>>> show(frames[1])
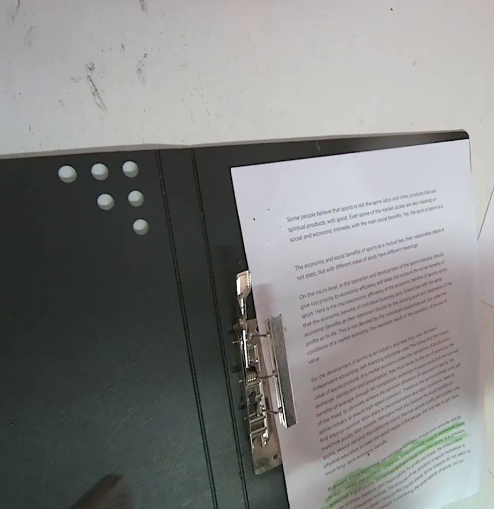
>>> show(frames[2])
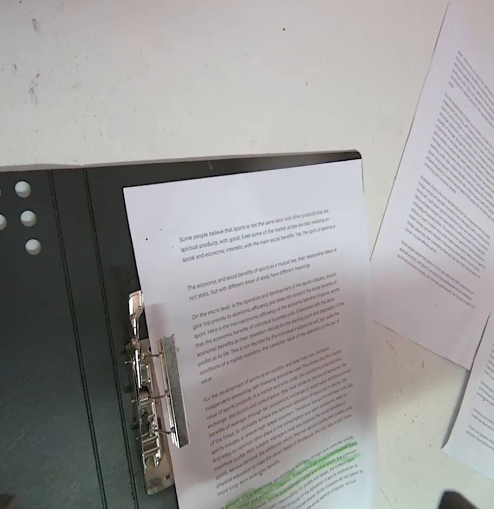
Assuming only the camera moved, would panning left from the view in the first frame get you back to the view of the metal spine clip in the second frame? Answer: no
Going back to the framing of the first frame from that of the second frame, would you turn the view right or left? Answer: left
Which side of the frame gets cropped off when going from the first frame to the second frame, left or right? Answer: left
